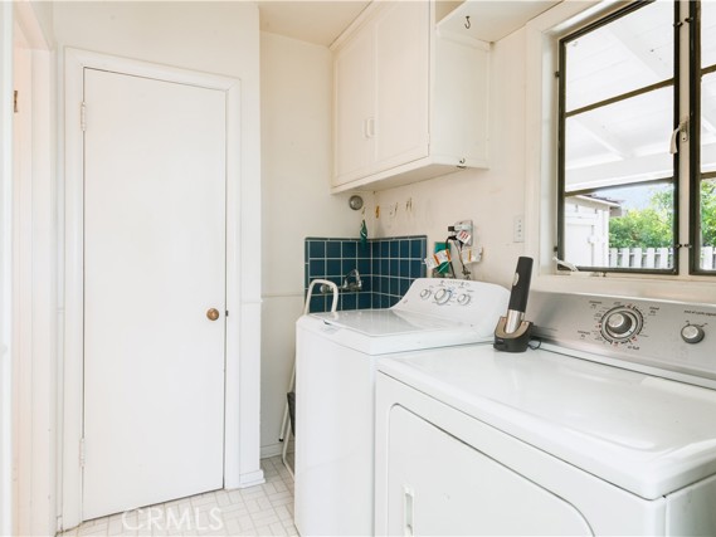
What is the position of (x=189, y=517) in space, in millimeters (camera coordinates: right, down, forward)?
(-801, 1184, 2012)

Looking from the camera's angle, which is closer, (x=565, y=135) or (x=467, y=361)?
(x=467, y=361)

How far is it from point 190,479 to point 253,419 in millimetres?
414

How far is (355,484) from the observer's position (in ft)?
4.49

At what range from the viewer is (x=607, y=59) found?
5.28ft

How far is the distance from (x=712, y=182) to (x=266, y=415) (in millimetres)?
2442

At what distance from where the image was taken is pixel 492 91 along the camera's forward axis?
6.33 feet

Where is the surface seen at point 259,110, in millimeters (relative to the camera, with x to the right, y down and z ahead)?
(-559, -903, 2409)

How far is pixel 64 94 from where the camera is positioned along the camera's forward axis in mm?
1898

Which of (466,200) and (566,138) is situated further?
(466,200)

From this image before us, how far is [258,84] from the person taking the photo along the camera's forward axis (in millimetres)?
2290

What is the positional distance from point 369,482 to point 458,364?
464 mm

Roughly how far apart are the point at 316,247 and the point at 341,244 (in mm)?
180

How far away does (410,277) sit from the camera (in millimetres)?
2467

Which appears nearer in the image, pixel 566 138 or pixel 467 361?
pixel 467 361

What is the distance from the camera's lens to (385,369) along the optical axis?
4.05 feet

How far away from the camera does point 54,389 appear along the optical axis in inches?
73.9

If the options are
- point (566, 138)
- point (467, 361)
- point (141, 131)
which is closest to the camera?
point (467, 361)

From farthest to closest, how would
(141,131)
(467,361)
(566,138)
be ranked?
(141,131), (566,138), (467,361)

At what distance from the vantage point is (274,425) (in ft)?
8.75

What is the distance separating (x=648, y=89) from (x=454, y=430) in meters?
1.36

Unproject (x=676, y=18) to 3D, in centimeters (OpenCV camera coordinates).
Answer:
(102, -80, 135)

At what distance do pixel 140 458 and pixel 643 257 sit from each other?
7.77ft
